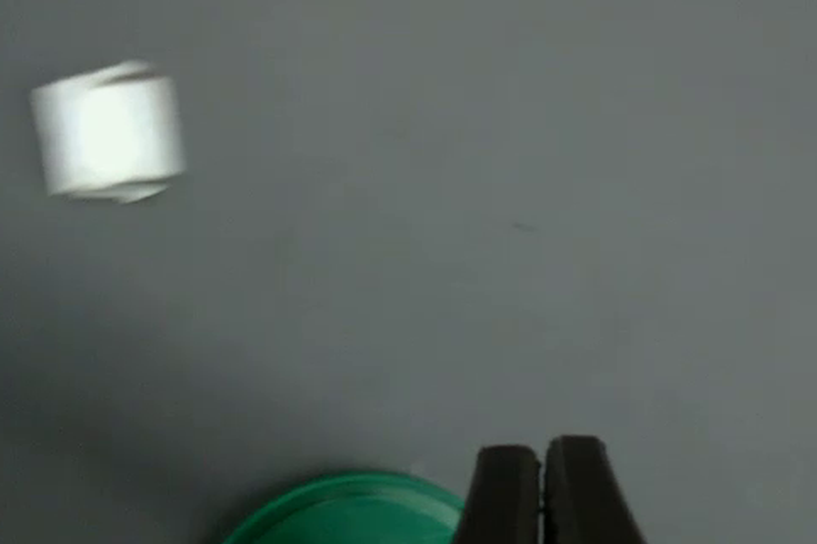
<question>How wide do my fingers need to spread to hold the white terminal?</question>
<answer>1.3 inches</answer>
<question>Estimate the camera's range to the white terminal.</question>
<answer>9.3 inches</answer>
